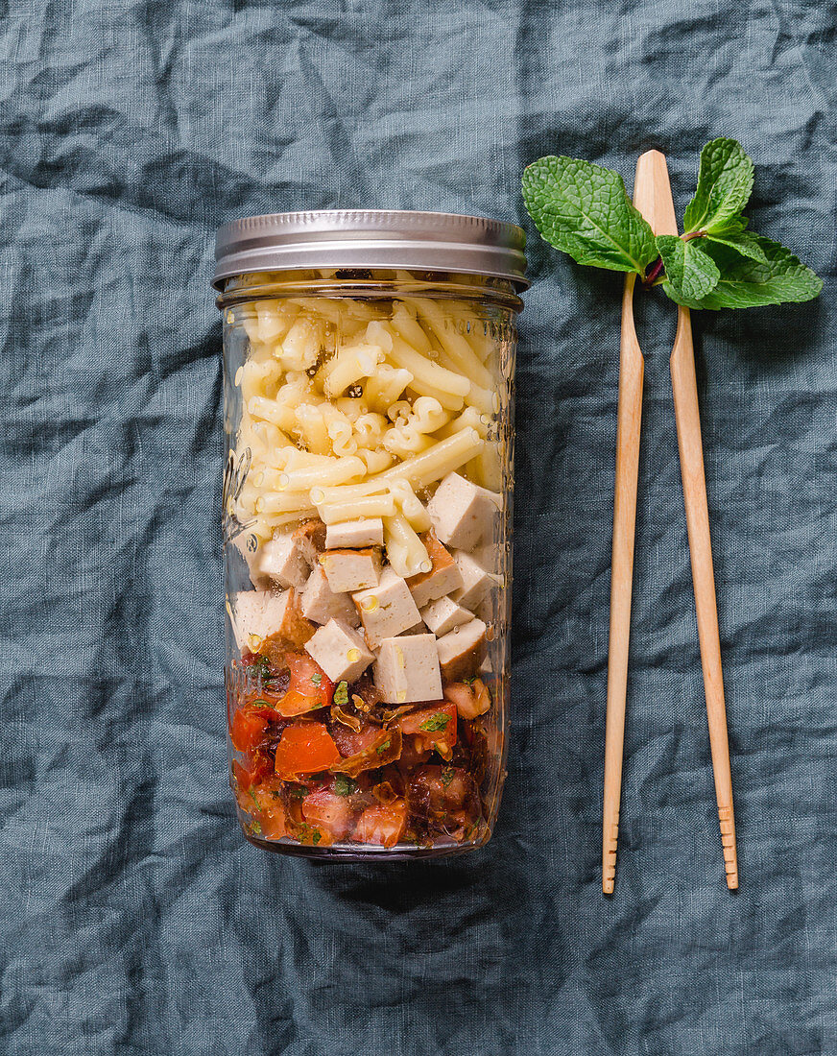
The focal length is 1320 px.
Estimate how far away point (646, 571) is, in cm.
42.9
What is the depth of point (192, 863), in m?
0.432
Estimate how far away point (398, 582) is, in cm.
35.6
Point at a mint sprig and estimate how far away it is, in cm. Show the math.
Location: (670, 259)
Opposite edges: (522, 189), (820, 280)
Size in the image = √((820 - 522)² + (280 - 189)²) = 312 px
Physical size ≈ 9.7 cm
Depth = focal length × physical size / size in the image = 1320 × 9.7 / 312 = 41.0 cm
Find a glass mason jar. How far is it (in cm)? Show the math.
Location: (368, 528)
Opposite edges: (368, 217), (368, 855)
Size in the image = 855 - 217 = 638 px
Physical size ≈ 17.7 cm
Depth = focal length × physical size / size in the image = 1320 × 17.7 / 638 = 36.6 cm
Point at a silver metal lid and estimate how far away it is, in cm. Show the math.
Location: (370, 244)
Opposite edges: (215, 241), (522, 244)
Size in the image = √((522 - 215)² + (244 - 241)²) = 307 px
Physical size ≈ 8.4 cm
Depth = focal length × physical size / size in the image = 1320 × 8.4 / 307 = 36.1 cm
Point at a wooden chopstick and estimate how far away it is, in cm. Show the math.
Location: (623, 536)
Opposite edges: (607, 889), (649, 150)
Size in the image = √((649 - 607)² + (889 - 150)²) = 740 px
Physical size ≈ 23.6 cm
Depth = focal length × physical size / size in the image = 1320 × 23.6 / 740 = 42.1 cm
